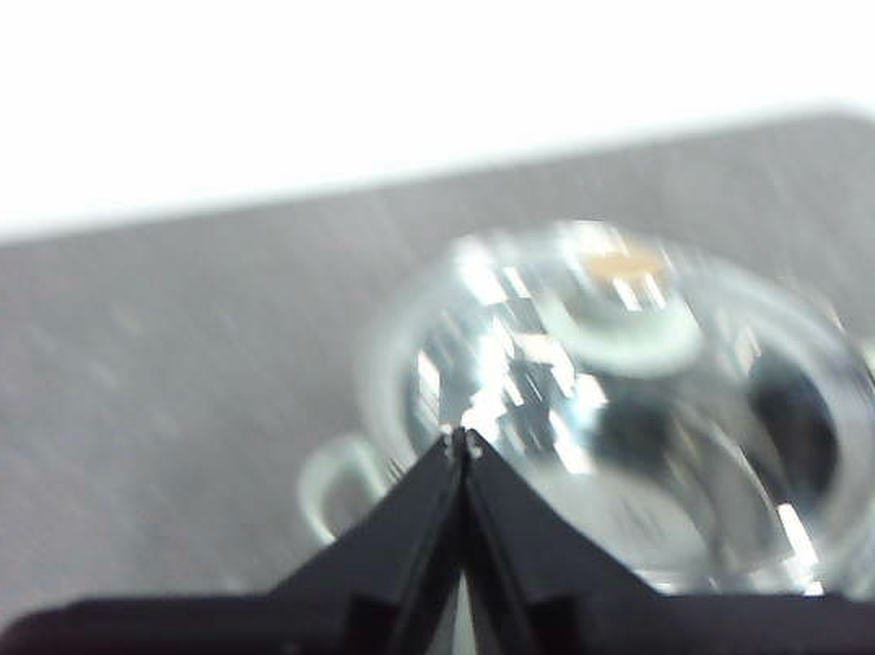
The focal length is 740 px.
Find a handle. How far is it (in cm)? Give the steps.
Location: (345, 457)
Endpoints: (302, 515), (373, 450)
Span in pixels = √((373 − 302)² + (515 − 450)²) = 96 px
Actual span ≈ 3.9 cm
Distance = focal length × actual span / span in pixels = 740 × 3.9 / 96 = 30.1 cm
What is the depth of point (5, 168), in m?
0.708
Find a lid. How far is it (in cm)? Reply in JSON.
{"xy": [771, 460], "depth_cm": 39.3}
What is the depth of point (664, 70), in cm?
90.9
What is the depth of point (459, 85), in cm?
82.7
